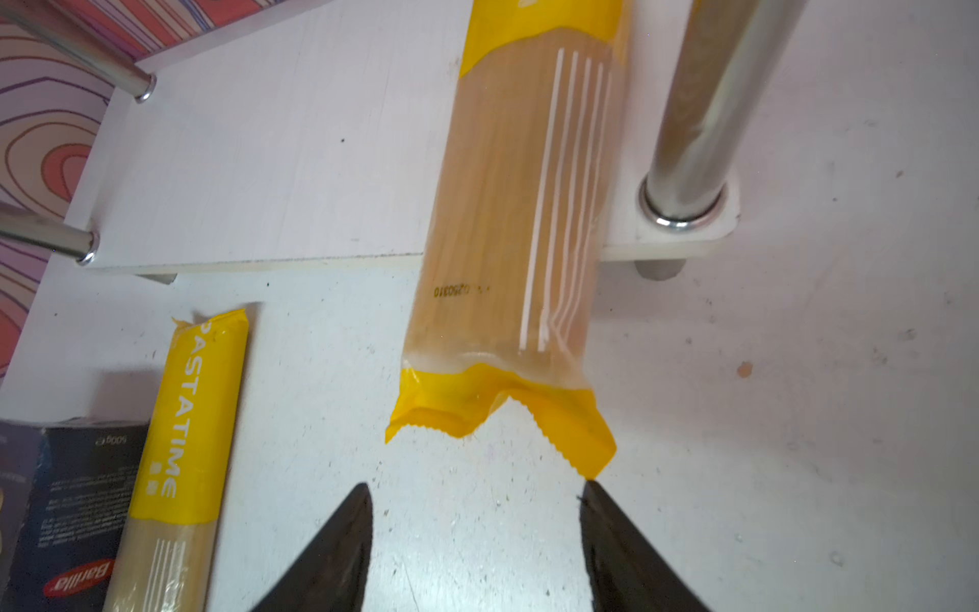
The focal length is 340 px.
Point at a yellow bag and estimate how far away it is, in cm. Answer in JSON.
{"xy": [509, 211], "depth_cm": 12.5}
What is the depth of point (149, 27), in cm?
52.5
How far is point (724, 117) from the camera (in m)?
0.088
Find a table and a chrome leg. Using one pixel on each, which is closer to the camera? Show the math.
Table: at (794, 371), depth ≈ 16.4 cm
Chrome leg: at (689, 132), depth ≈ 9.9 cm
Compare the depths: 9.9 < 16.4
Closer: chrome leg
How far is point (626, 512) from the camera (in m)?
0.175
